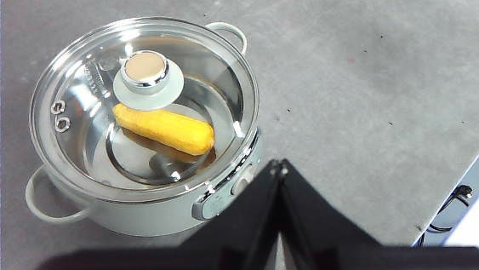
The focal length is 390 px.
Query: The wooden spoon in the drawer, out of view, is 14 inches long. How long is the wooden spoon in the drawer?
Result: 14 inches.
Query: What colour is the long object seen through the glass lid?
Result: The long object under the lid is yellow.
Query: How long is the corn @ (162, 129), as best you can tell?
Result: 13.1 centimetres
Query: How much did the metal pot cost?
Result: I can't tell its price from the photo.
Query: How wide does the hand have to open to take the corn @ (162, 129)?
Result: 4.2 centimetres
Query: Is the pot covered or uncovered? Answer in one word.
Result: Covered
